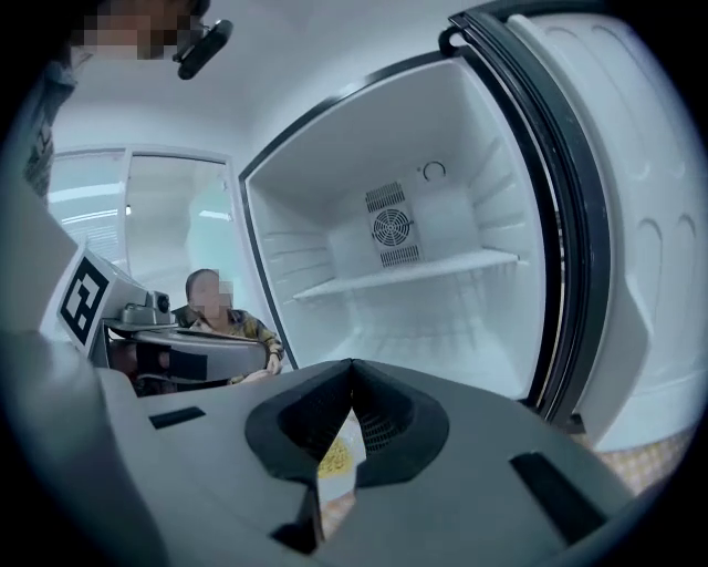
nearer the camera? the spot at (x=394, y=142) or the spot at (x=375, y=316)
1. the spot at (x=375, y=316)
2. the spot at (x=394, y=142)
2.

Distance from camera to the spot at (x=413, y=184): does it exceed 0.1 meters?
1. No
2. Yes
2.

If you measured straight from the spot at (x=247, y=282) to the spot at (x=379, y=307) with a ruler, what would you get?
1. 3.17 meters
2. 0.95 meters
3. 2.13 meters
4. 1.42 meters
4.

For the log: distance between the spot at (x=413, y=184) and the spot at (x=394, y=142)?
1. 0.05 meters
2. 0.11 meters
2.

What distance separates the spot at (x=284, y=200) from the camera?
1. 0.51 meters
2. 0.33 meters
2.

